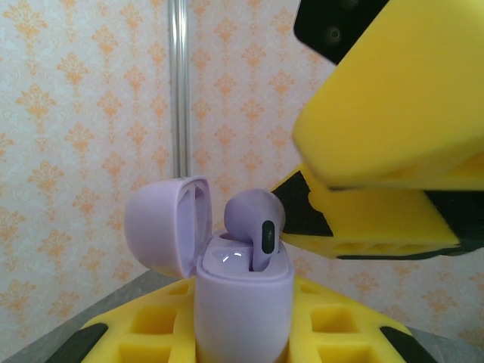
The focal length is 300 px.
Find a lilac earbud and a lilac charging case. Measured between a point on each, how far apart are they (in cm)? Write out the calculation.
Lilac earbud: at (254, 217), depth ≈ 7.1 cm
Lilac charging case: at (243, 308), depth ≈ 5.4 cm
Offset across the image ≈ 1.5 cm
Depth offset = 7.1 - 5.4 = 1.7 cm
Distance = √(offset across the image² + depth offset²) = √(1.5² + 1.7²) = 2.3 cm
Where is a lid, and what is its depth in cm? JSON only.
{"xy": [169, 213], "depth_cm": 6.4}
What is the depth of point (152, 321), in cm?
7.1
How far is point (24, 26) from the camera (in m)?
0.451
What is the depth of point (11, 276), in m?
0.474
